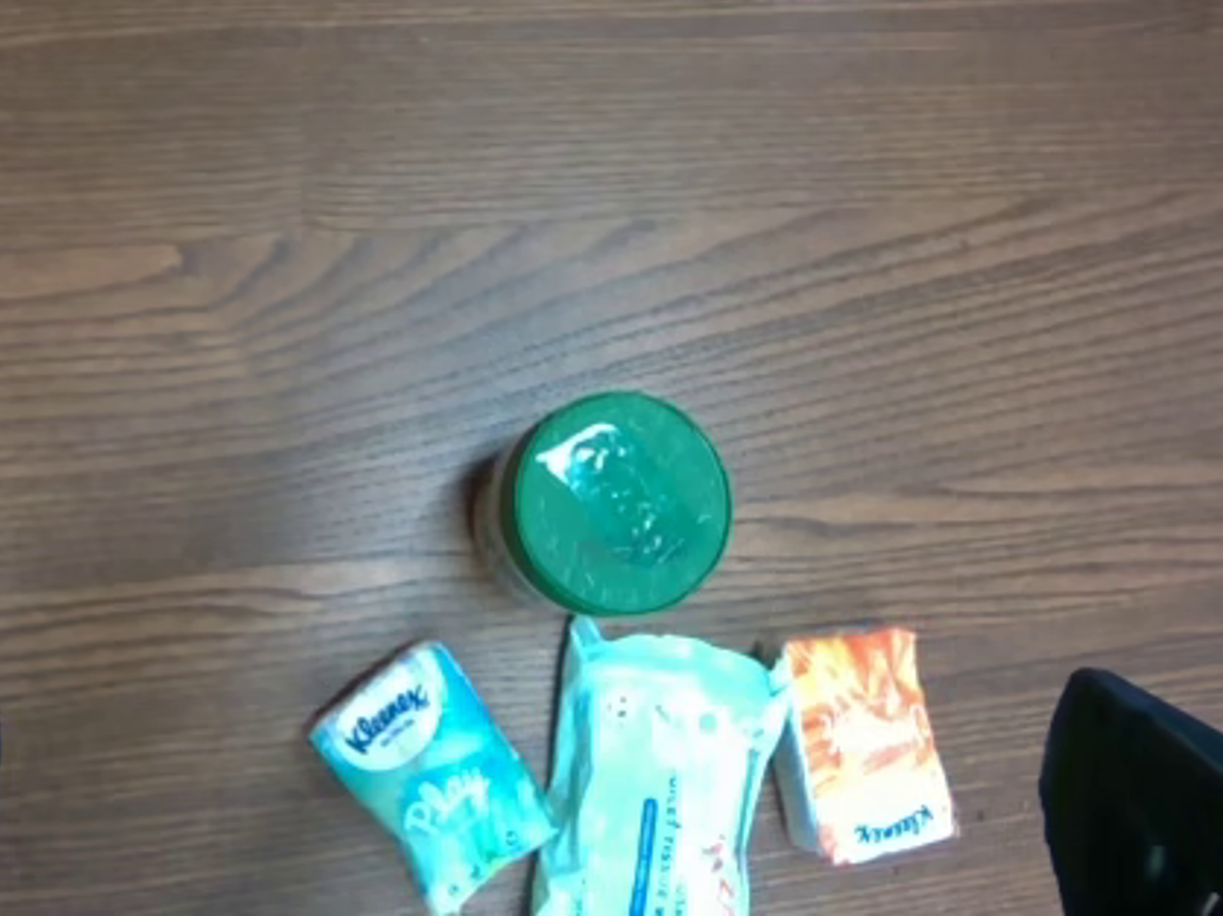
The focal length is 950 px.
- Where along the depth axis is the snack pouch at (674,709), counting from the camera?
- Estimated at 32.4 centimeters.
- Determine whether the orange pack is wider than 9 centimeters. Answer yes or no.
- No
- Estimate the distance from the camera to the orange pack.
- It's 32.5 centimeters away.
